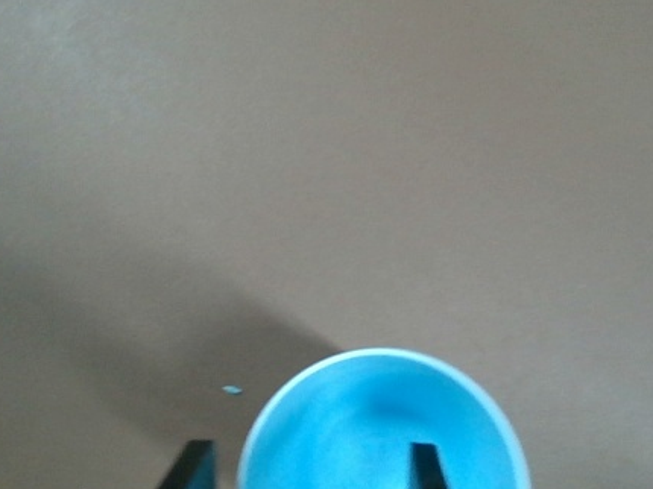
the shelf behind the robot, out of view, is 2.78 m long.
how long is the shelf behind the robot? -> the shelf behind the robot is 2.78 m long.
Give me the depth of pixel [278, 198]. (in inches) Number only. -> 11.1
please estimate depth for the cup at pixel [374, 485]
(in inches) Number only. -> 9.7
If you measured straight from pixel [264, 284] to the cup at pixel [374, 485] with a ruler, what would you get (inches)? Number only. -> 4.0
Report the depth difference of pixel [465, 290] with respect to pixel [500, 438]. (in inches) Number only. -> 1.5
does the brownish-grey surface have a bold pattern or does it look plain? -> it looks plain, with no bold pattern on it.
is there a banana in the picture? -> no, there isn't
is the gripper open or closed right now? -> it's open
